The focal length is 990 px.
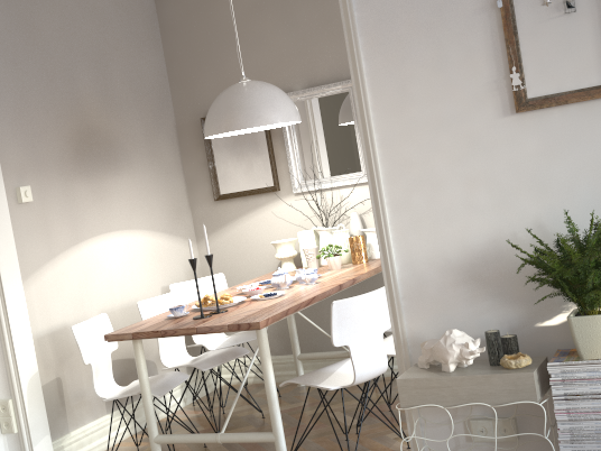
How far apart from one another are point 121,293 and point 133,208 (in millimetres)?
566

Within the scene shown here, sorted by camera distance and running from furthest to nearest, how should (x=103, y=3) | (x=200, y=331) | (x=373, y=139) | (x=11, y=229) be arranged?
(x=103, y=3), (x=11, y=229), (x=200, y=331), (x=373, y=139)

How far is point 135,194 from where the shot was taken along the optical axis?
6.15 metres

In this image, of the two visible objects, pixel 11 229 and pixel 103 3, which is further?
pixel 103 3

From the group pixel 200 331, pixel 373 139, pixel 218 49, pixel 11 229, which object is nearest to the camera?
pixel 373 139

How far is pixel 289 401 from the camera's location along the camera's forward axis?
6.00m

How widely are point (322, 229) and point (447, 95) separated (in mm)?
2513

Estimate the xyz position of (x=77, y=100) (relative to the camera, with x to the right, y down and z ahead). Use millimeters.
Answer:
(-1301, -732, 5743)

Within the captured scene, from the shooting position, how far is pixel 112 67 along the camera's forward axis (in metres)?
6.10

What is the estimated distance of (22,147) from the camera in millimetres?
5249

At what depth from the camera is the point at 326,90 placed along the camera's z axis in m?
6.19

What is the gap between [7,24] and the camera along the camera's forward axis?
5.26 m

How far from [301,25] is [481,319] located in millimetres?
2996

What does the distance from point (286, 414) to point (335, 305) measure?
5.04 ft

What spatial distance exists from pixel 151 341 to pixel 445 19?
318 centimetres

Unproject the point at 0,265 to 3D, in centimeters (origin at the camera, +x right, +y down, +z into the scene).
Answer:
(-147, 19, 476)

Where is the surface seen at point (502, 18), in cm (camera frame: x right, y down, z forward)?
(71, -73, 360)

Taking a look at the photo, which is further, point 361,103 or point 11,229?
point 11,229

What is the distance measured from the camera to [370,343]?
4.52 metres

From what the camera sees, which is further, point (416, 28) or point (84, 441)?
point (84, 441)

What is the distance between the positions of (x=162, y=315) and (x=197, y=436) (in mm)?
695

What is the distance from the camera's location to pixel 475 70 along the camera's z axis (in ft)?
12.1

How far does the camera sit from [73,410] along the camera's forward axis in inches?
211
